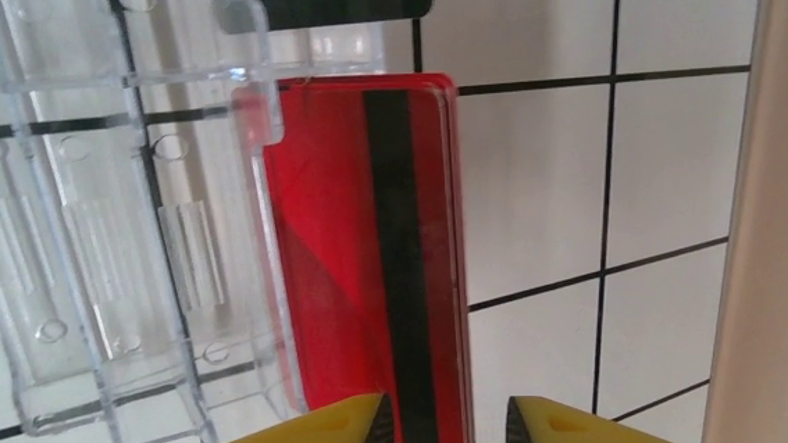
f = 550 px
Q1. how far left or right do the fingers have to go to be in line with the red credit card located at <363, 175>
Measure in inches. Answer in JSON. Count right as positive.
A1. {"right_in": -0.7}

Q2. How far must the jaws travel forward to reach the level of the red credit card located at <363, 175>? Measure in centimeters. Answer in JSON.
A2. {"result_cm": 3.6}

